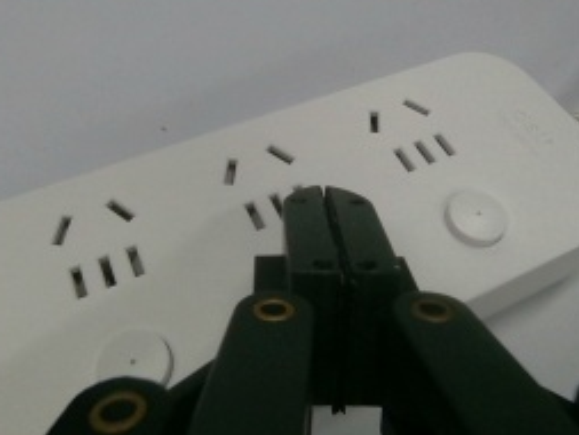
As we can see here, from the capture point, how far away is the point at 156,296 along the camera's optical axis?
10.7cm

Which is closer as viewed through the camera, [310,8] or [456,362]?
[456,362]

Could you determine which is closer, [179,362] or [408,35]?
[179,362]

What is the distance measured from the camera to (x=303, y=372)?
2.39 inches

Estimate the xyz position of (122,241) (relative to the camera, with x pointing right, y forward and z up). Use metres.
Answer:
(-0.038, 0.113, -0.005)

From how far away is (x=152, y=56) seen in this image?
18.9cm

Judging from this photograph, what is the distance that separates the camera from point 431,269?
114 mm

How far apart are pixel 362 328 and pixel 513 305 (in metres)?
0.085

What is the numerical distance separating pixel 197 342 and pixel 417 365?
0.053 metres

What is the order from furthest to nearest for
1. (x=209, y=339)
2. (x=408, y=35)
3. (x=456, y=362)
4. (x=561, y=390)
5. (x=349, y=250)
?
(x=408, y=35) > (x=561, y=390) > (x=209, y=339) > (x=349, y=250) > (x=456, y=362)

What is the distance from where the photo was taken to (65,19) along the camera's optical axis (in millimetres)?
197

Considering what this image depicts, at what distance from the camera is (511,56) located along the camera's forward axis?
198 millimetres

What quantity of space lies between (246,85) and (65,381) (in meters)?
0.121

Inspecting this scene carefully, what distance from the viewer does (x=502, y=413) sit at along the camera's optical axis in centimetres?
5.4

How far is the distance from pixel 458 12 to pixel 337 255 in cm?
17.0

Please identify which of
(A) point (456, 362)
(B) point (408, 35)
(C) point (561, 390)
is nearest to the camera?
(A) point (456, 362)

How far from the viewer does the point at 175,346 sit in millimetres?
102

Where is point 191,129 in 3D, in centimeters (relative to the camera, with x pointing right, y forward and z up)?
(-3.4, 17.1, 3.1)

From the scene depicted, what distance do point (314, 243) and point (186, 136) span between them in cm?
9.9

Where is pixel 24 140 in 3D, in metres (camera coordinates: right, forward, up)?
(-0.091, 0.165, 0.026)

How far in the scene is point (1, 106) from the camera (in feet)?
0.565
